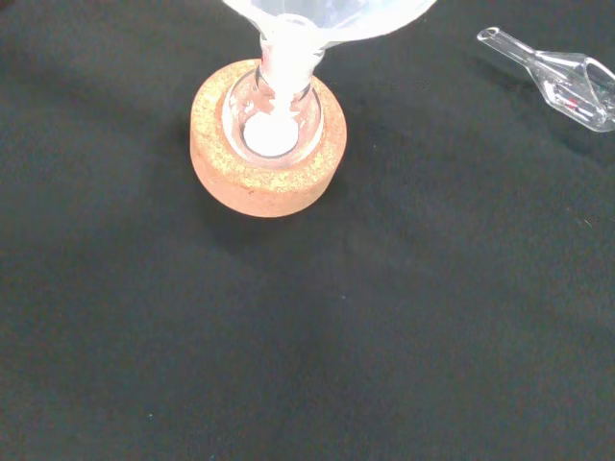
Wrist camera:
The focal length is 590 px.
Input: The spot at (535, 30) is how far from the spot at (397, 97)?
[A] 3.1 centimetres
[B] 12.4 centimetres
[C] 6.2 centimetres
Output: B
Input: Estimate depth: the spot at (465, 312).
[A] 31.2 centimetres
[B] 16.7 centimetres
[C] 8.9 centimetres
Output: A
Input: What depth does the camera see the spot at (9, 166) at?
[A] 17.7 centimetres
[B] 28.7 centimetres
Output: B
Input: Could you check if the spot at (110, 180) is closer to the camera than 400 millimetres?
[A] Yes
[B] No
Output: A
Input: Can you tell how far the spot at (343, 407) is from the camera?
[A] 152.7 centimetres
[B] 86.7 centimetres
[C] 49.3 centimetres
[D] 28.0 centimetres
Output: D
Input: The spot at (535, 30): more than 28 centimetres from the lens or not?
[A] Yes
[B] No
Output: A
